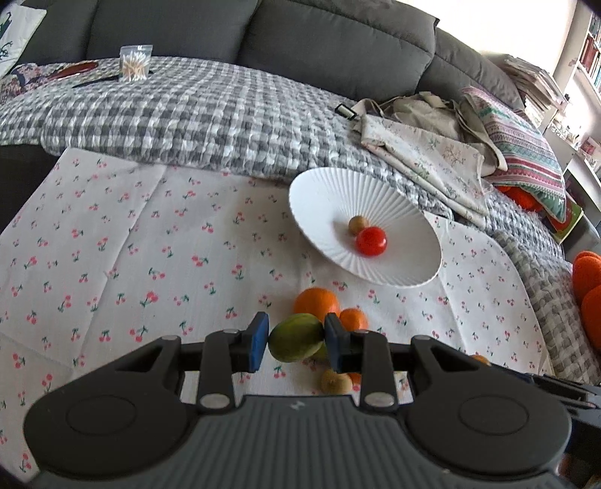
Operator: In terms of distance from the camera, does the striped cushion at (526, 151) exceed the small brown fruit at (358, 224)? True or false?
Robot: True
Operator: In terms of distance from the camera, does the white ribbed plate at (394, 263) exceed pixel (155, 64)? True or false?
Robot: False
Operator: In terms of distance from the camera, does the green mango-like fruit at (297, 342) exceed the grey checked blanket at (210, 113)? True or false?
Robot: False
Operator: In terms of distance from the camera, does pixel (324, 85) exceed the red tomato at (371, 242)? True or false?
Robot: True
Operator: In terms of distance from the camera, does pixel (269, 37) exceed pixel (98, 304)? True or false?
Robot: True
Operator: In terms of distance from the camera, does pixel (215, 307) exceed pixel (234, 82)? True or false?
Robot: False
Operator: How far off is pixel (395, 180) from whoever took this picture, in inches?
Robot: Approximately 17.4 inches
Operator: Not the pixel distance, the real one: how far is the green mango-like fruit at (297, 342) from the red tomato at (371, 242), in inches?
Robot: Approximately 8.8 inches
